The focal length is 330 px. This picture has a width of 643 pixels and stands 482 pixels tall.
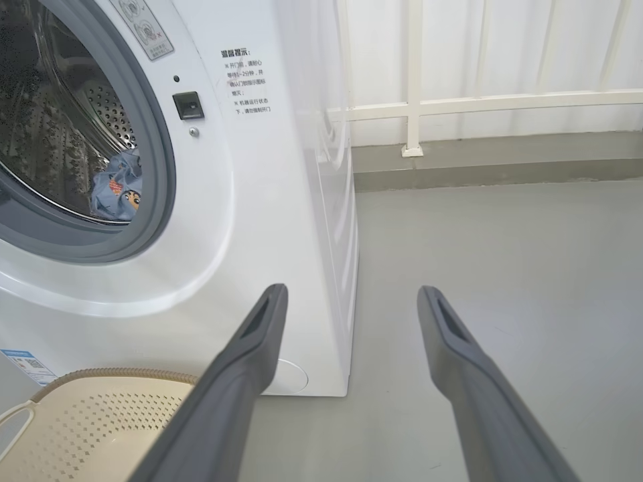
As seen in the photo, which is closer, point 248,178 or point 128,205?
point 248,178

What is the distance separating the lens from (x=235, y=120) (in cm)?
26.0

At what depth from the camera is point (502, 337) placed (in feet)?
1.793

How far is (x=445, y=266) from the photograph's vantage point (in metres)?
0.710

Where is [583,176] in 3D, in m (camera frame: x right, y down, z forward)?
(0.787, -0.194, 0.925)

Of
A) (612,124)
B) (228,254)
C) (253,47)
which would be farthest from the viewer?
(612,124)

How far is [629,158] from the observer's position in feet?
2.888

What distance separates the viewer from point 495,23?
82.2 centimetres

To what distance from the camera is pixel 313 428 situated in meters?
0.480

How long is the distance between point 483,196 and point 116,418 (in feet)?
3.156

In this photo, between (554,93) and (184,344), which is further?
(554,93)

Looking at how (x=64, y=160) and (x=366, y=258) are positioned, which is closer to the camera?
(x=64, y=160)

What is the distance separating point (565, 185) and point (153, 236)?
105.2cm

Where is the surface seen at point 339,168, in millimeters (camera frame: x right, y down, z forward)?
(26, -104, 472)

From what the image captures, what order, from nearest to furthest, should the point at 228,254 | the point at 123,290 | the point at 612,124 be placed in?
the point at 228,254, the point at 123,290, the point at 612,124

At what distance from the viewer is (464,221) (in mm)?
831

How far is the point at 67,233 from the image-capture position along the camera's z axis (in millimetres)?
419

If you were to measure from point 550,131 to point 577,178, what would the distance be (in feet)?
0.656

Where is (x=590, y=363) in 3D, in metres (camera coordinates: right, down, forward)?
(0.422, 0.194, 0.480)

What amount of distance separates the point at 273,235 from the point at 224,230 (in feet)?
0.175

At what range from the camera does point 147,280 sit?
16.19 inches

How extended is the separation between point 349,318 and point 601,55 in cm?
101.7

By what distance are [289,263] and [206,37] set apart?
204 mm
